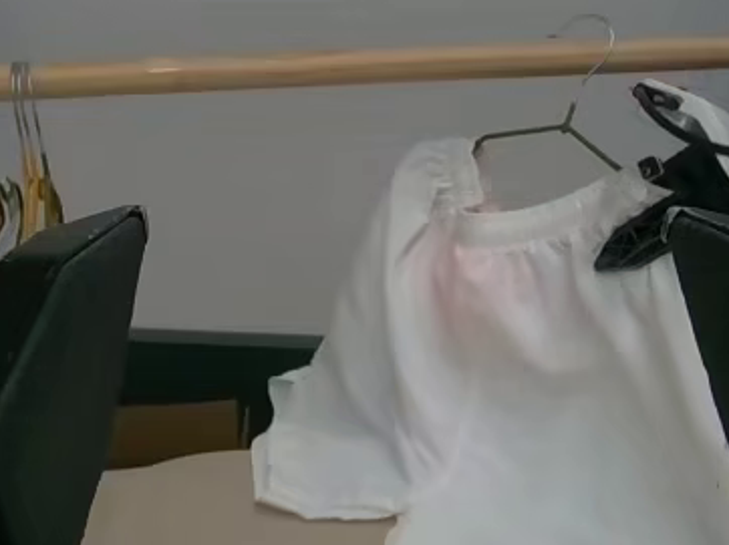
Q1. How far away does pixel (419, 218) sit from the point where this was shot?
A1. 599 millimeters

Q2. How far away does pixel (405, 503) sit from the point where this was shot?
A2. 592 millimeters

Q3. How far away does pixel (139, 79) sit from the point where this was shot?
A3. 569 millimeters

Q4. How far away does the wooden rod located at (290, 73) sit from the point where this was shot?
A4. 605 millimeters

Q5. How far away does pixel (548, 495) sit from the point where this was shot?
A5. 574 millimeters

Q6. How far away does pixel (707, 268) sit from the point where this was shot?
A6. 101 millimeters

